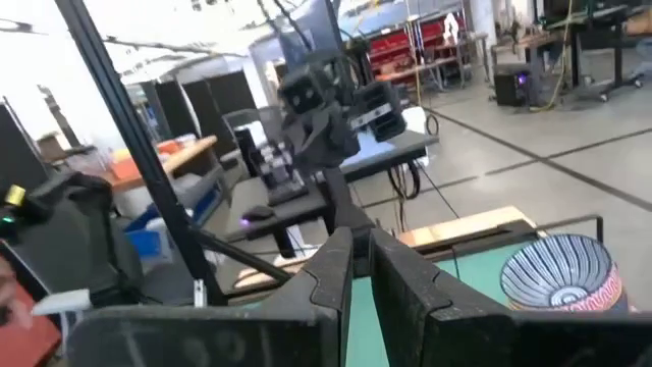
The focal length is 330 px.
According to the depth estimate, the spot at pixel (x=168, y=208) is 0.71 meters from the camera.
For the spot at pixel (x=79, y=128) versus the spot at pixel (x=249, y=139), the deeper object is the spot at pixel (x=79, y=128).
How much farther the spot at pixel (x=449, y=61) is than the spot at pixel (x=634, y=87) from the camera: 1.17 meters.
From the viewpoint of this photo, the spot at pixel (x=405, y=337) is 0.07 meters away.
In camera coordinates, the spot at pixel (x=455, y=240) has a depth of 0.81 meters.
